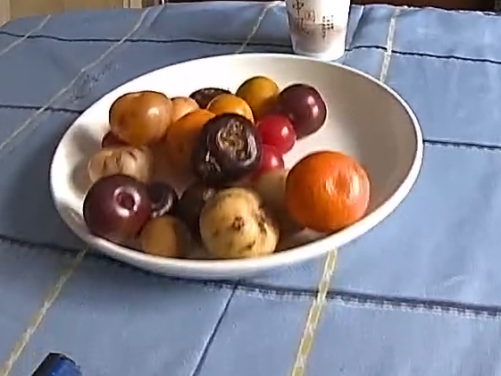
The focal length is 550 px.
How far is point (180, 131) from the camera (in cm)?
35.6
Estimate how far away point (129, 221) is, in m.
0.295
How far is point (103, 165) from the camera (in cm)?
34.0
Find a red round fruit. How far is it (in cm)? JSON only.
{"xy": [299, 104], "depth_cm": 39.9}
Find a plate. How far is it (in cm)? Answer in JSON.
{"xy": [373, 128], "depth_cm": 40.9}
